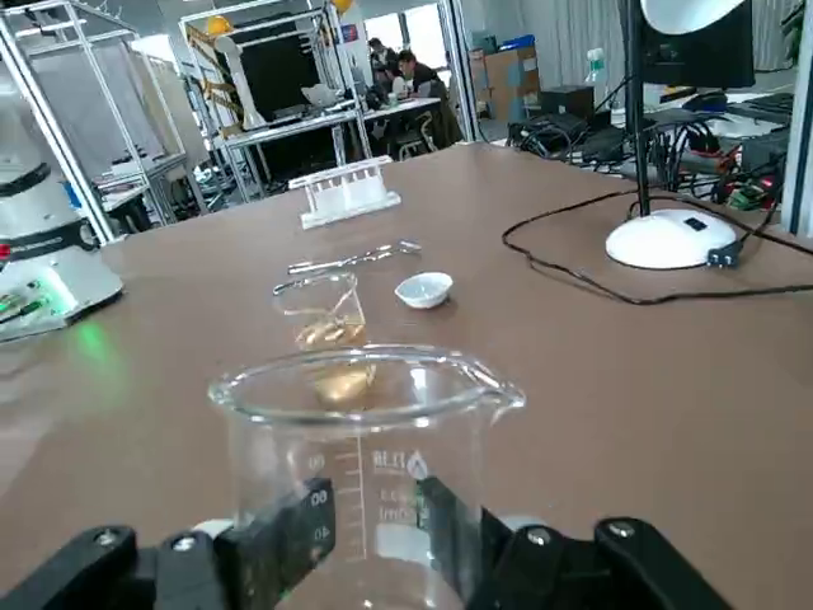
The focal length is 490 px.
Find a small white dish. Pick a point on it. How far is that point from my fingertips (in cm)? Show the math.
Where the fingertips would meet: pixel (381, 479), depth ≈ 15.6 cm
Small white dish: pixel (424, 291), depth ≈ 58.6 cm
Forward = object depth − fingertip depth = 58.6 − 15.6 = 43.0 cm
Right of the fingertips ≈ 2.8 cm
Down from the fingertips ≈ -7.3 cm
Distance = √(forward² + right² + down²) = √(43.0² + 2.8² + (-7.3)²) = 43.7 cm
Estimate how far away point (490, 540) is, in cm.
10.4
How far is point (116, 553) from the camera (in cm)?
9.5
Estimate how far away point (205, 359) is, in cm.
59.8
